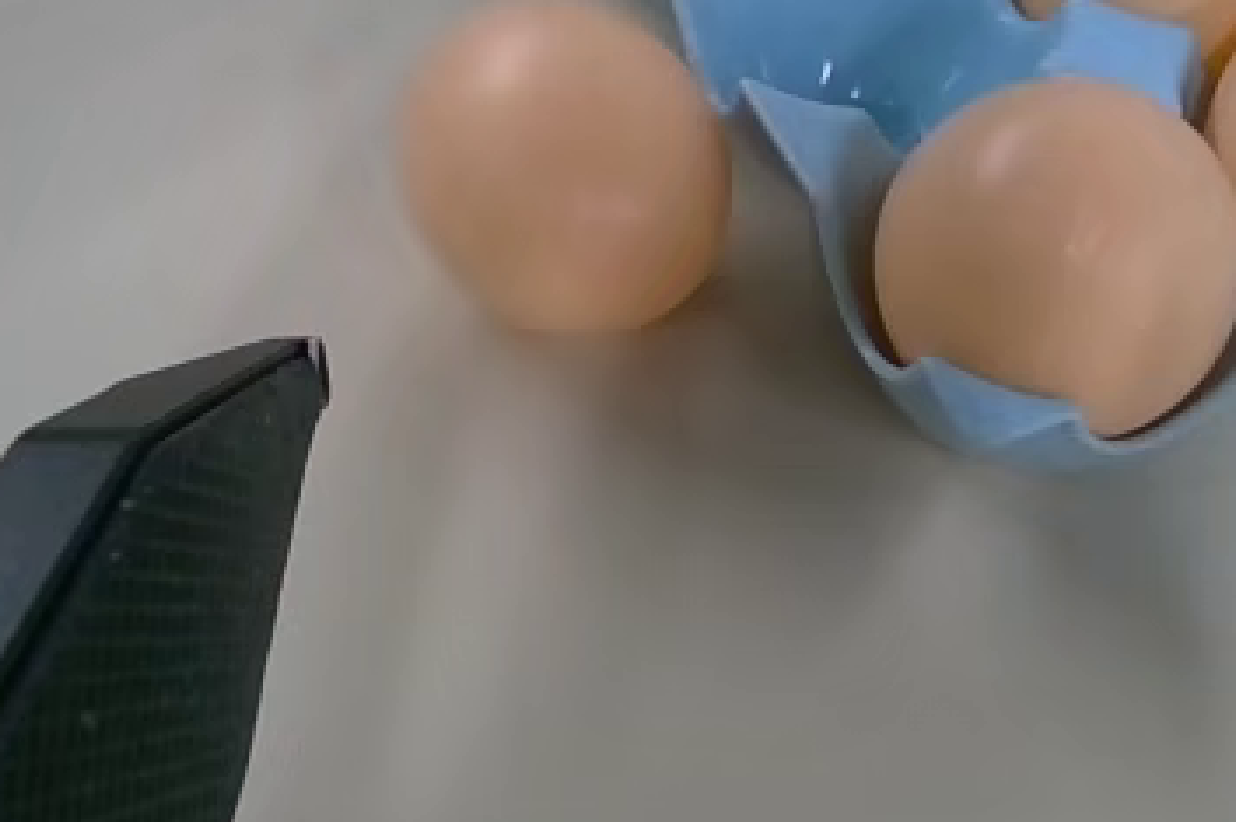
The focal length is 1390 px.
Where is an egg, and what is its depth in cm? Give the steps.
Pixel: (561, 159)
Opposite edges: (439, 43), (689, 293)
Span in pixels = √((689 - 439)² + (293 - 43)²) = 354 px
Real span ≈ 4.4 cm
Depth = focal length · real span / span in pixels = 1390 · 4.4 / 354 = 17.3 cm
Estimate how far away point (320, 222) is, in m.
0.201
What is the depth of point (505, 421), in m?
0.175
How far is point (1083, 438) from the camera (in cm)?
15.1
